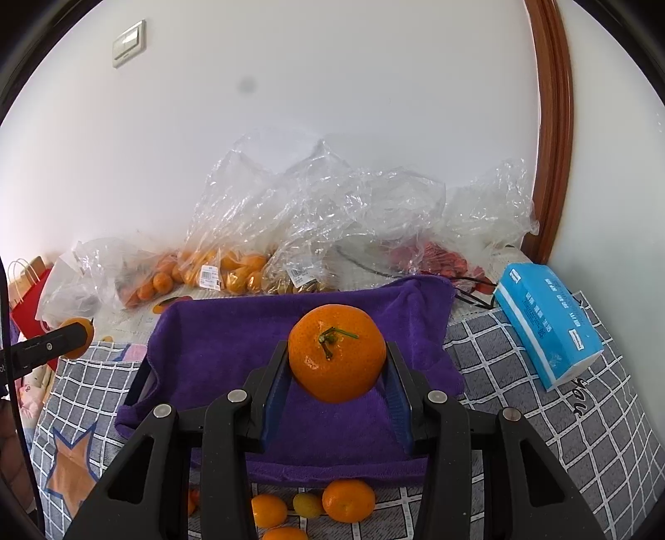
Reading the photo right to left like a line of Arabic text, do you come to the purple towel seen at (204,345) after or before the photo's centre?
=> after
A robot must accept the correct claim about distance to the camera. Which does it accept: the larger orange seen at (336,344) is nearer or the blue tissue pack is nearer?
=> the larger orange is nearer
Reading the picture like a line of English text, which of the larger orange seen at (336,344) or the blue tissue pack would you reach first?
=> the larger orange
Which way should the camera pan to bring the blue tissue pack to the middle of the frame: left or right?
=> right
